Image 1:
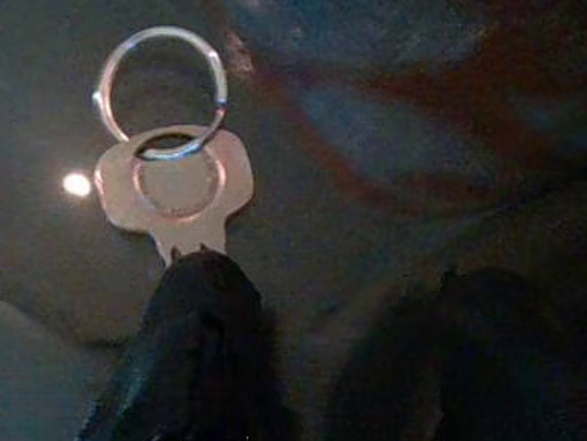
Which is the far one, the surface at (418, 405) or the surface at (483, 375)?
the surface at (418, 405)
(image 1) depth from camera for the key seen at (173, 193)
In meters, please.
approx. 0.112 m
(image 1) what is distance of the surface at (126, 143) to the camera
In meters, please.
approx. 0.111 m
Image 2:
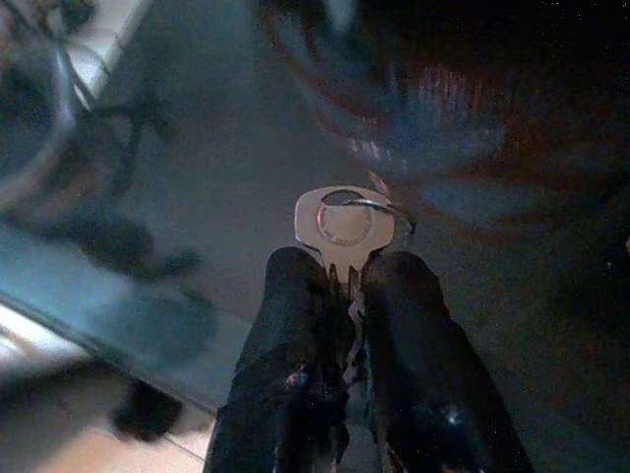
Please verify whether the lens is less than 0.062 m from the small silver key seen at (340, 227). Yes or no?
no
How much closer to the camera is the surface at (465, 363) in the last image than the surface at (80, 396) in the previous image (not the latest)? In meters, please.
0.040 m
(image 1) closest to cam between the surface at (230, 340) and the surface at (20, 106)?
the surface at (230, 340)
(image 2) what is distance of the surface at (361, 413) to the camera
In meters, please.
approx. 0.070 m
